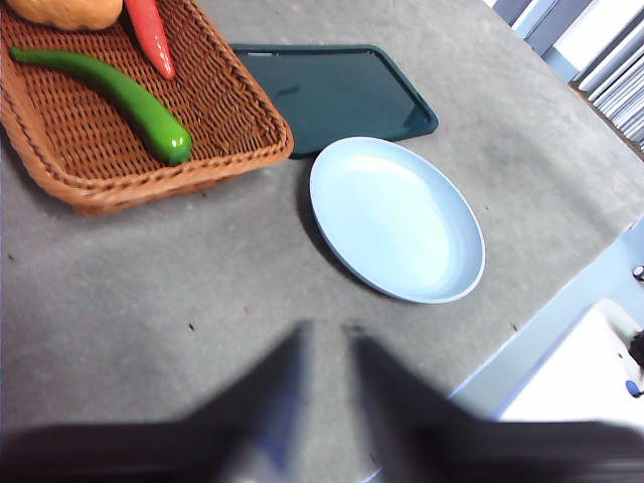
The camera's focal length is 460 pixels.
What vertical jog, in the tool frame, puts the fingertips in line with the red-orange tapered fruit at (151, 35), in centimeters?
Up: 10.1 centimeters
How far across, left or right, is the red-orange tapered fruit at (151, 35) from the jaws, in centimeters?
Left: 16.1 centimeters
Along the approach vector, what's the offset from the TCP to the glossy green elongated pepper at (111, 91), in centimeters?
27.0 centimeters
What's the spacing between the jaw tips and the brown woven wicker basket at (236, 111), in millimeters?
317 millimeters
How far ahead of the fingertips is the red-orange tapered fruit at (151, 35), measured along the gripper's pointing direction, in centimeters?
33.9 centimeters
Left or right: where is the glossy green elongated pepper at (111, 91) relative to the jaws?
Left
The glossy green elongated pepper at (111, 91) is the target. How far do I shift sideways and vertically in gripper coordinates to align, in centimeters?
Left: 17.4 centimeters, then up: 5.6 centimeters
